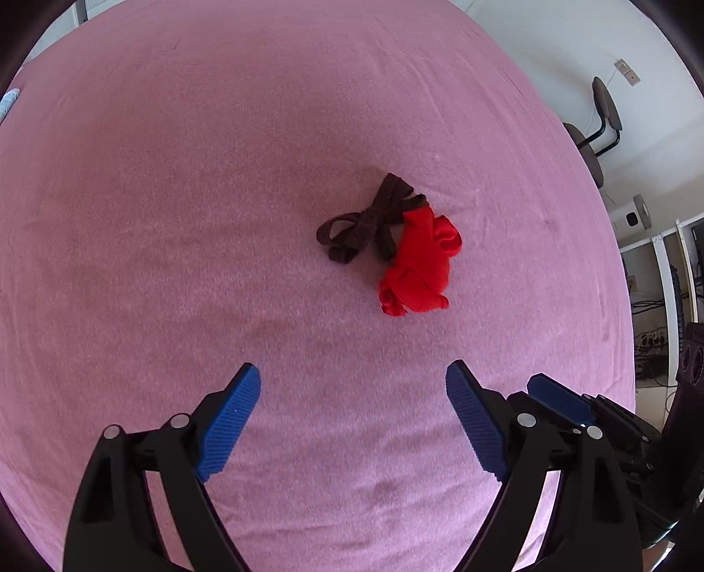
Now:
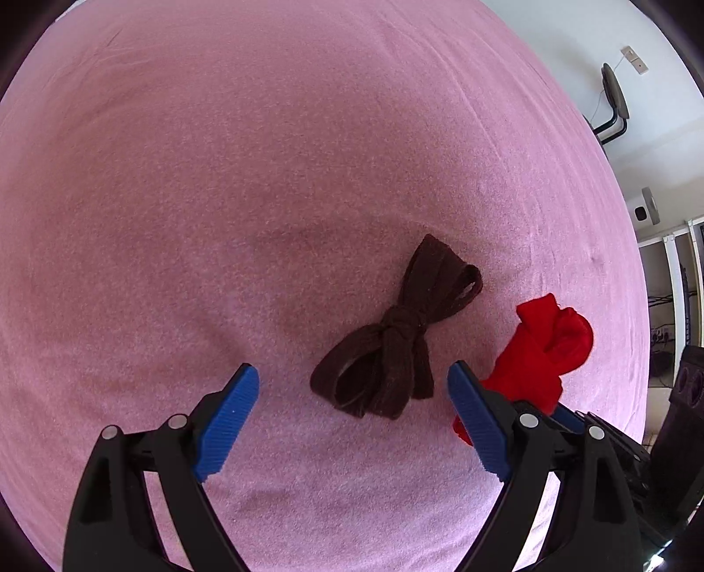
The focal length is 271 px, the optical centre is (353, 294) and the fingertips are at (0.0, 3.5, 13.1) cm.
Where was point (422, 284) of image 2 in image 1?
[384, 194]
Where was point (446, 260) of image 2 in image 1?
[400, 183]
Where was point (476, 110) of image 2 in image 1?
[440, 111]
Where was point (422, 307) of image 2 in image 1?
[385, 207]
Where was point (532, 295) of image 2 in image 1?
[475, 226]
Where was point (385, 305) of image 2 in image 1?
[364, 207]
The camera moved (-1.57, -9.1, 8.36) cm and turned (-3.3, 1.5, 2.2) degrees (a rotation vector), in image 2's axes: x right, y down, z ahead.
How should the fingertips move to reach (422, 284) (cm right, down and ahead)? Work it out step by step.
Match in image 1: (384, 194)
Lens distortion: too large to triangulate
Estimated depth ≈ 12.5 cm
Right of the camera = (x - centre x) × depth / focal length = (422 - 353) × 12.5 / 271 = 3.2 cm
Down from the camera = (y - centre y) × depth / focal length = (284 - 294) × 12.5 / 271 = -0.5 cm
From the fingertips = (right, down, depth) - fingertips = (3.2, -0.5, 12.5) - (0.0, 3.5, 13.1) = (3.2, -4.0, -0.6) cm
Would the fingertips close on that exact spot? no
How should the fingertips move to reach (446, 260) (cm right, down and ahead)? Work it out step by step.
Match in image 1: (400, 183)
Lens distortion: too large to triangulate
Estimated depth ≈ 12.6 cm
Right of the camera ≈ 4.6 cm
Down from the camera ≈ -1.7 cm
From the fingertips = (right, down, depth) - fingertips = (4.6, -1.7, 12.6) - (0.0, 3.5, 13.1) = (4.6, -5.2, -0.5) cm
Would the fingertips close on that exact spot? no
